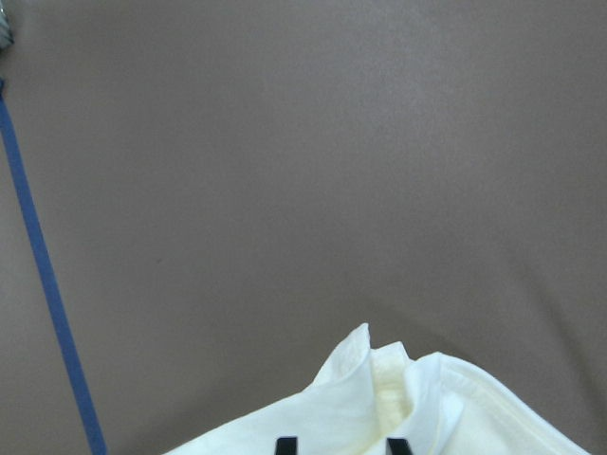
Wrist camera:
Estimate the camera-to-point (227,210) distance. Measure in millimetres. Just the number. 259
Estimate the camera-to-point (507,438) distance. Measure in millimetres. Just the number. 202
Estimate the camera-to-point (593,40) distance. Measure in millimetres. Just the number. 228
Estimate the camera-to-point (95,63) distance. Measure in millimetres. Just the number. 294
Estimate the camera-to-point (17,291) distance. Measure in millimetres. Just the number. 282
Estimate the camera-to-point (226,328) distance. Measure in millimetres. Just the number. 249
